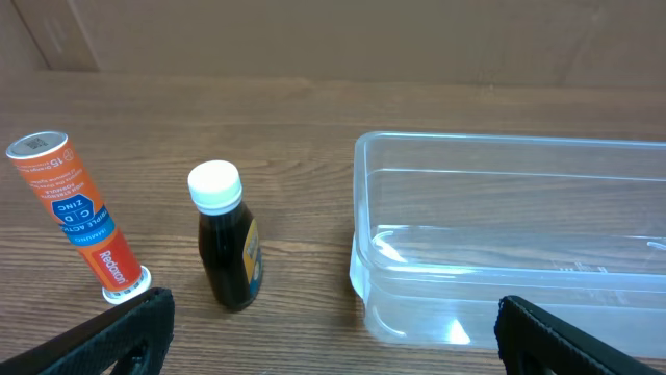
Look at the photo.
**How far does the hand need to go straight ahead to be even with the container at (495, 217)?**
approx. 0.198 meters

**Must the end effector translate rightward to align with the container at (495, 217)?**
yep

